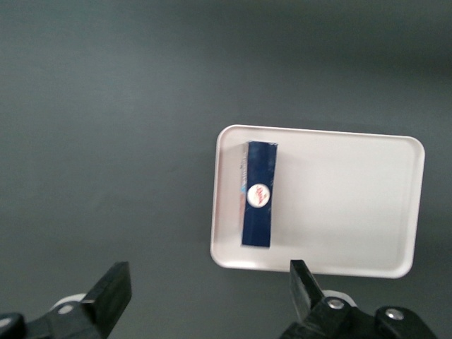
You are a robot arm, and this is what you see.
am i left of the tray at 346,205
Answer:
Yes
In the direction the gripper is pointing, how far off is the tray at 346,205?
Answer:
Looking down the gripper's axis, the fingertips are behind the tray at 346,205 by 31.5 cm.
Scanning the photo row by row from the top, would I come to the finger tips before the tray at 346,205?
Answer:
No.
